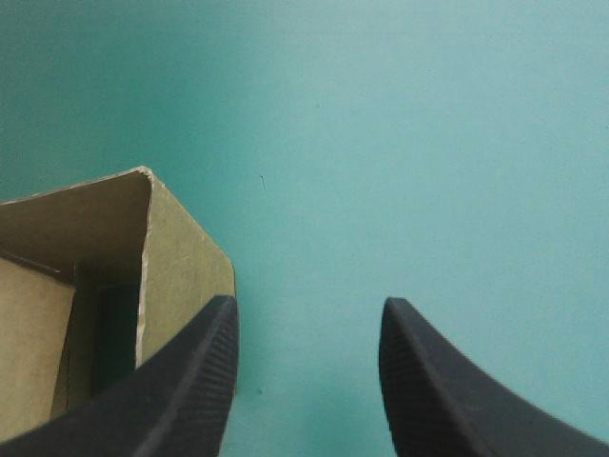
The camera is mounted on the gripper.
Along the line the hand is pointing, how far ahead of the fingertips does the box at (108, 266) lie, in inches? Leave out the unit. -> 7.9
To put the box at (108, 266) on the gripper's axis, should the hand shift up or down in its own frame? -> down
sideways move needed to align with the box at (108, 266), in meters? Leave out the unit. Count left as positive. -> 0.143
